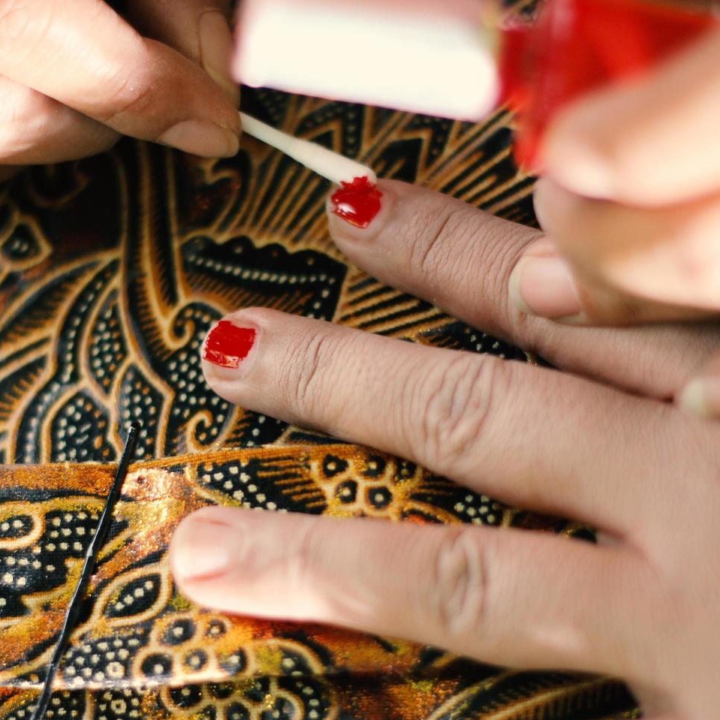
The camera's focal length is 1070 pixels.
Input: what is distance of the cotton swab at column 308, row 153 to the camera
Output: 16.4 centimeters
Input: Who is nearer to the camera, point column 706, row 600 or point column 176, row 434?
Output: point column 706, row 600
Input: Depth to point column 474, row 372, please.
Output: 14.0 centimeters
Input: How far from point column 706, row 600 is the cotton swab at column 308, row 153?
Output: 8.6 centimeters
Input: How far off is point column 524, row 588 from whoever took this picture?
Output: 12.7 centimeters
Input: Let me check the distance from point column 474, row 372 to point column 524, row 588.
Output: 2.9 centimeters
